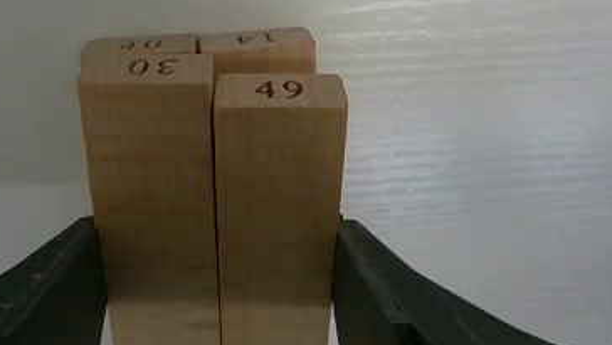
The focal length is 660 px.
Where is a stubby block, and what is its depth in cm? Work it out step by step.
Position in the image: (288, 47)
Edge pixels: (207, 53), (315, 50)
Size in the image = √((315 − 207)² + (53 − 50)²) = 108 px
Real size ≈ 2.3 cm
Distance = focal length × real size / size in the image = 660 × 2.3 / 108 = 14.1 cm
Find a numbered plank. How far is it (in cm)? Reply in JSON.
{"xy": [281, 123], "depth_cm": 12.1}
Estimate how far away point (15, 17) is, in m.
0.146
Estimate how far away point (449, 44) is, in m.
0.155
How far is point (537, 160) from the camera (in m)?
0.169
